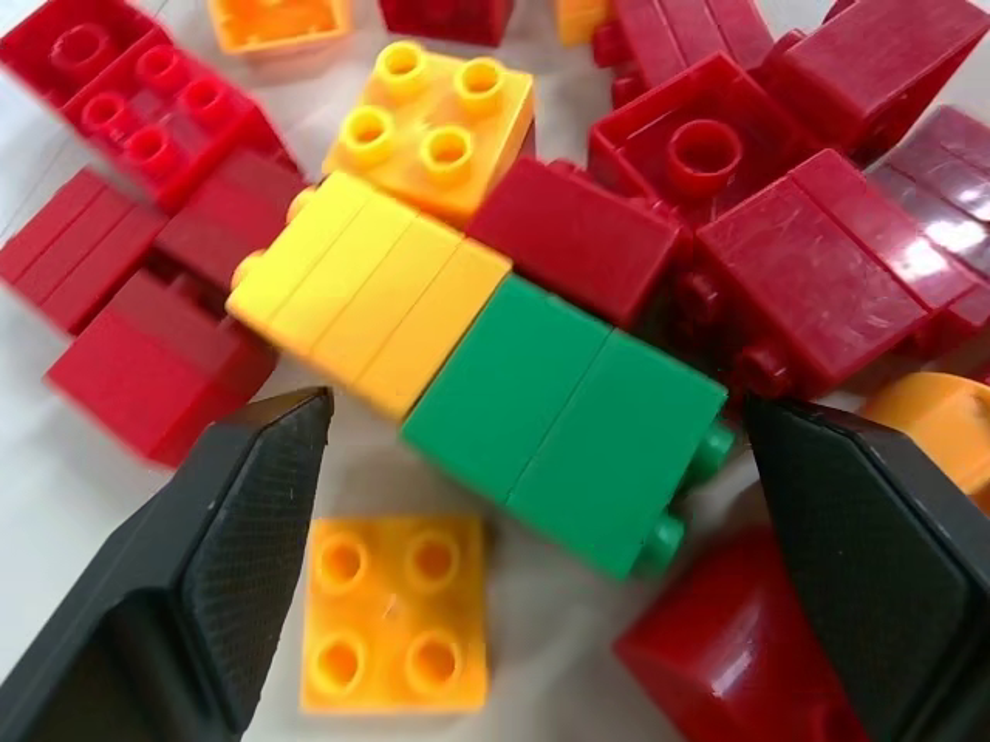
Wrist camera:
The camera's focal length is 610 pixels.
Estimate the actual length of the green block.
Answer: about 1.2 inches
Please give distance of the green block from the yellow brick seen at column 373, row 309.
Answer: about 1.4 inches
Quick check: width of the green block?
Answer: about 0.8 inches
Estimate depth: the yellow brick seen at column 373, row 309.
Answer: about 3.9 inches
What's the distance from my viewpoint to the small orange brick seen at column 395, row 634?
Answer: about 3.7 inches
